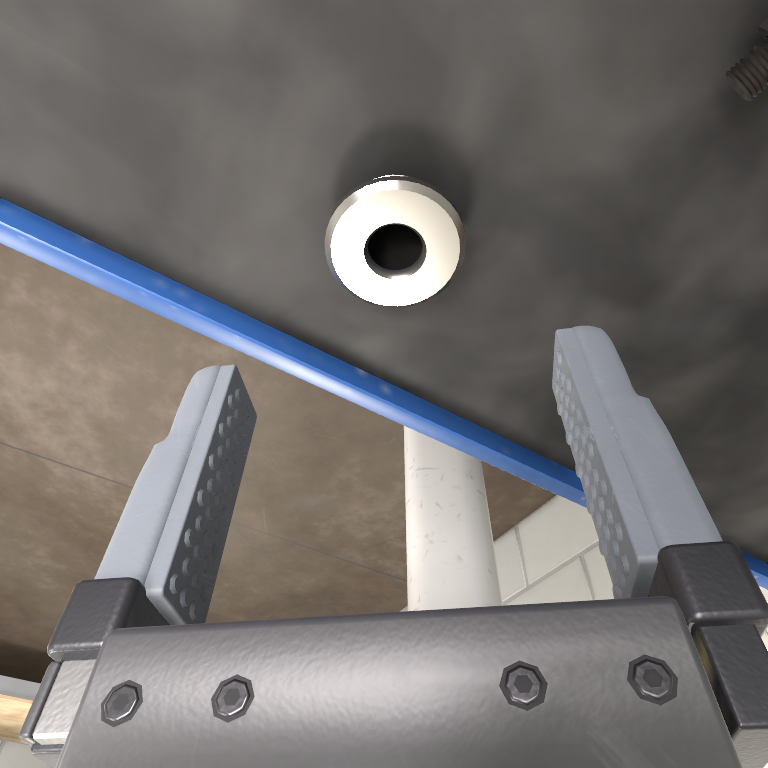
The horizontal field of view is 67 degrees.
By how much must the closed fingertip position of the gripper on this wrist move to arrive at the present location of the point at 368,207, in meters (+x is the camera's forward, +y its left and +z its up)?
(0.035, 0.007, 0.048)

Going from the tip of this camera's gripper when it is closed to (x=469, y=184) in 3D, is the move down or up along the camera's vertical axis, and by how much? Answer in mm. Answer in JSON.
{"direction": "up", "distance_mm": 59}

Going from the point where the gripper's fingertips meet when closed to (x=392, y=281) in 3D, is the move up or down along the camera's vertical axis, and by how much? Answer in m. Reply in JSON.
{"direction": "up", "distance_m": 0.030}

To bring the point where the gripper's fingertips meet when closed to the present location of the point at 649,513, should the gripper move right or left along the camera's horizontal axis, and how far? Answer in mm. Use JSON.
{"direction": "right", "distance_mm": 36}

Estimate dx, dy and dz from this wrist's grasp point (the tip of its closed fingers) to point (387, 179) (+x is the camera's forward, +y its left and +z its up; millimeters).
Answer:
(32, 2, 55)

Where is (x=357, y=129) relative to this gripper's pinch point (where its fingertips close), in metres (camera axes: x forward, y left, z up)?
(0.036, 0.010, 0.071)

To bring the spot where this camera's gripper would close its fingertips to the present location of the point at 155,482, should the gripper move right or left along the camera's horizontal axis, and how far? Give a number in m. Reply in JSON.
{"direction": "left", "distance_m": 0.044}

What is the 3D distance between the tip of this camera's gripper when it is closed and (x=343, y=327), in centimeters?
8.7

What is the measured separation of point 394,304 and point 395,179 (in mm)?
40

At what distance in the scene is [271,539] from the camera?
6.571 ft

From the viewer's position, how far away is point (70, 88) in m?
0.160

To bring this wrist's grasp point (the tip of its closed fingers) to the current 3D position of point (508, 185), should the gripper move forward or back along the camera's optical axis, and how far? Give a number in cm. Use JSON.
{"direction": "forward", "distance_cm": 4.7}

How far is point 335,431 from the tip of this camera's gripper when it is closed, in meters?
1.522

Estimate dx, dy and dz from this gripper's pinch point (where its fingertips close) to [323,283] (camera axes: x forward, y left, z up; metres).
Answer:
(0.070, 0.024, 0.033)

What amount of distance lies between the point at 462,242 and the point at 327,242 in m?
0.041

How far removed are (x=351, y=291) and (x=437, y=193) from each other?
0.041m

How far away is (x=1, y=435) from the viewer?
1.664 m

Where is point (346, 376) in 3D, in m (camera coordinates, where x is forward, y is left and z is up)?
(0.221, 0.014, 0.003)

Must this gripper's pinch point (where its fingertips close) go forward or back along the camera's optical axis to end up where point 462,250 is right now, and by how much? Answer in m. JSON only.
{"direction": "forward", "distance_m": 0.045}

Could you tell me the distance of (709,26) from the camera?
14.9cm
